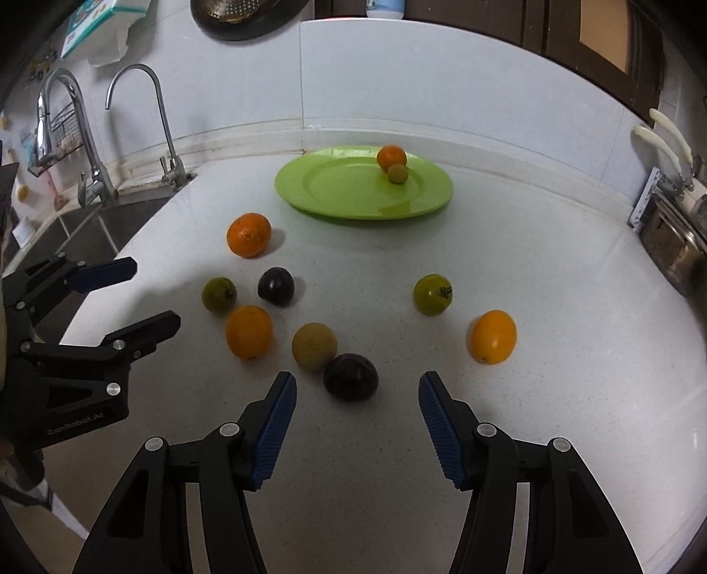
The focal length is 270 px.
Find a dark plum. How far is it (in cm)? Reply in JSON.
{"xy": [350, 376], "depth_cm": 13.8}
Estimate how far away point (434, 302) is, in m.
0.177
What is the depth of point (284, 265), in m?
0.223
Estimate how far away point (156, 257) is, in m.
0.234
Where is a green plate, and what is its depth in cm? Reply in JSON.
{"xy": [336, 194], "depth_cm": 29.3}
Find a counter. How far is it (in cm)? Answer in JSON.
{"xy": [553, 398], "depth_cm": 14.6}
